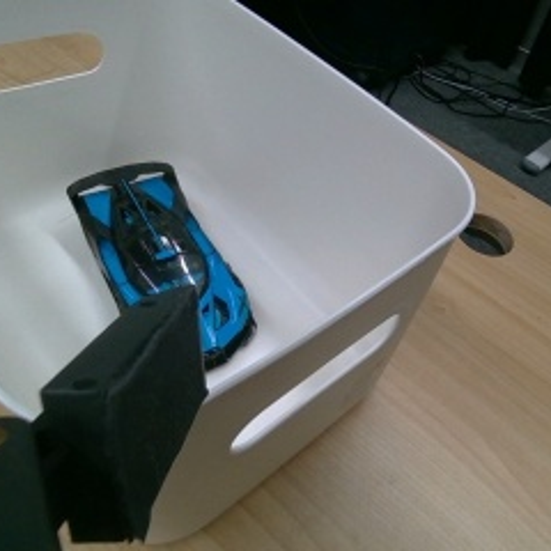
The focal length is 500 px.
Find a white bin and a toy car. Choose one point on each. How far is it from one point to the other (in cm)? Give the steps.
White bin: at (329, 196), depth: about 27.7 cm
Toy car: at (157, 255), depth: about 28.7 cm
Gap in the image plane: about 10.4 cm
Depth gap = 28.7 - 27.7 = 1.0 cm
Straight-line distance = sqrt(gap in the image plane^2 + depth gap^2) = sqrt(10.4^2 + 1.0^2) = 10.4 cm
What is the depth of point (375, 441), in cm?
27.9
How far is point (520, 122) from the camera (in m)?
1.869
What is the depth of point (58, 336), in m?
0.278
